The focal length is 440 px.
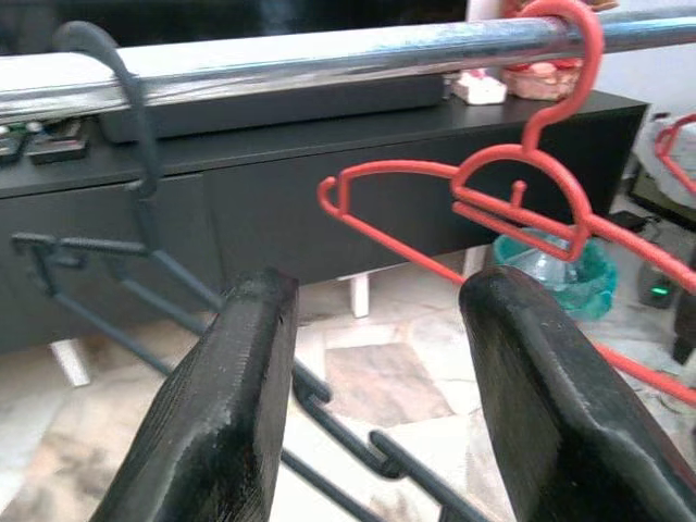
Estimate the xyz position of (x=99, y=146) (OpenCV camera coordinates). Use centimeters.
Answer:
(-49.7, -22.5, 85.7)

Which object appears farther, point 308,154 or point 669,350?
point 669,350

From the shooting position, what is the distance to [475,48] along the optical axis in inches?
7.92

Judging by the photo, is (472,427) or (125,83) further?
(472,427)

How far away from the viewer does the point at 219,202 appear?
843mm

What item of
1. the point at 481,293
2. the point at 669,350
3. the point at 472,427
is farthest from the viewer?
the point at 669,350

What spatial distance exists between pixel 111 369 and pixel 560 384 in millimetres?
1223

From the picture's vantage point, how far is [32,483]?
857 millimetres

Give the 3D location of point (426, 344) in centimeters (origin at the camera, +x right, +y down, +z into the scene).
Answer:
(19.6, 21.9, 115.1)

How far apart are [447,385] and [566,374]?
1.033m

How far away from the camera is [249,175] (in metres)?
0.836

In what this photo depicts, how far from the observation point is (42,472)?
34.40 inches

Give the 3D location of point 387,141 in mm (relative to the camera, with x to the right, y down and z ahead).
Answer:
(72, -239, 884)

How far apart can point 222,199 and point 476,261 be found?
0.783 m

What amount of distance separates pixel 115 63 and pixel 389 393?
965 mm

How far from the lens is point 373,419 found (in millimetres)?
966

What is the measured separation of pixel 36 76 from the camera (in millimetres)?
145

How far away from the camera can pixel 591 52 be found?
20.0cm

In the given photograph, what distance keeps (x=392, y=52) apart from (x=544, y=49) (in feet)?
0.258

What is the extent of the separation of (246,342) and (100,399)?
44.84 inches

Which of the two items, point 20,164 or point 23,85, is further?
point 20,164

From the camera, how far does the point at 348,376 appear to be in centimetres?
106.1

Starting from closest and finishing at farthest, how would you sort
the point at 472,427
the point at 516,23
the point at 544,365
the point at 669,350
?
the point at 544,365, the point at 516,23, the point at 472,427, the point at 669,350
